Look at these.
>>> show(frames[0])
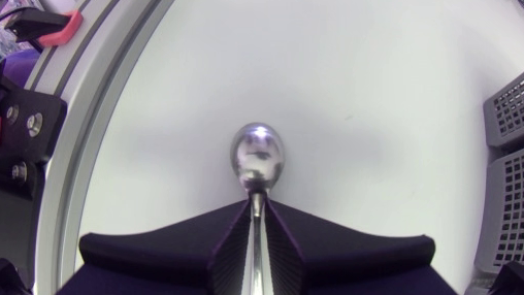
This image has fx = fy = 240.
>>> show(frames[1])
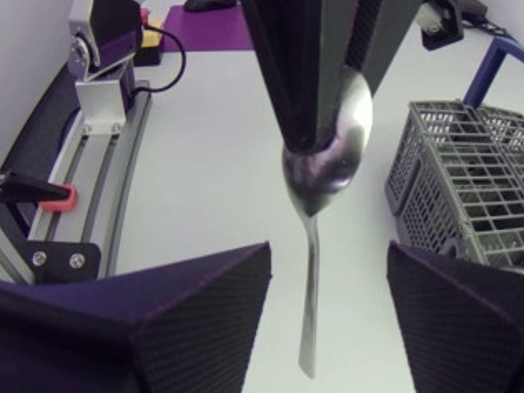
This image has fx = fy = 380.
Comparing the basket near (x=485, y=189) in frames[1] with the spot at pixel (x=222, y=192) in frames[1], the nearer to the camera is the basket near (x=485, y=189) in frames[1].
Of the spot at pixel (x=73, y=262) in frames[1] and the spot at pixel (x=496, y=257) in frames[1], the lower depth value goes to the spot at pixel (x=496, y=257) in frames[1].
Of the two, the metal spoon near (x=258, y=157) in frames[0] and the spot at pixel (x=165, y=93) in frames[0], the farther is the spot at pixel (x=165, y=93) in frames[0].
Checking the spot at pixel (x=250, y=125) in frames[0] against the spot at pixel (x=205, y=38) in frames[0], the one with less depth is the spot at pixel (x=250, y=125) in frames[0].
